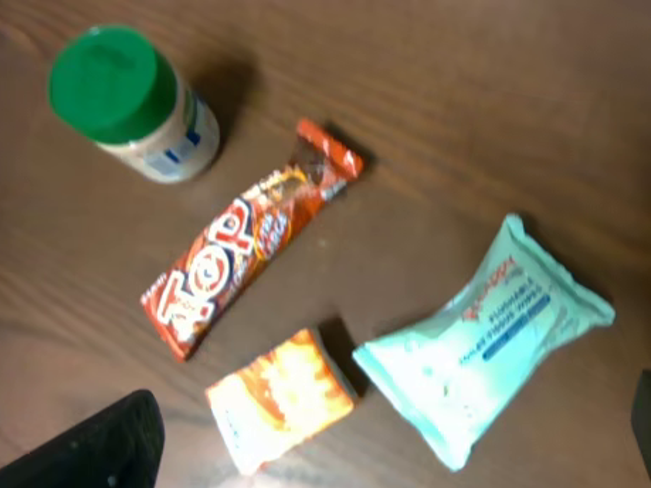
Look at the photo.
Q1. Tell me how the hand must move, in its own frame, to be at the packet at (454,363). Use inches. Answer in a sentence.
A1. Measured from the fingertips in the gripper's frame, the packet at (454,363) lies 1.4 in right, 3.3 in down and 5.0 in forward.

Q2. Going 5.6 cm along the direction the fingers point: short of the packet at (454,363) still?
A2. yes

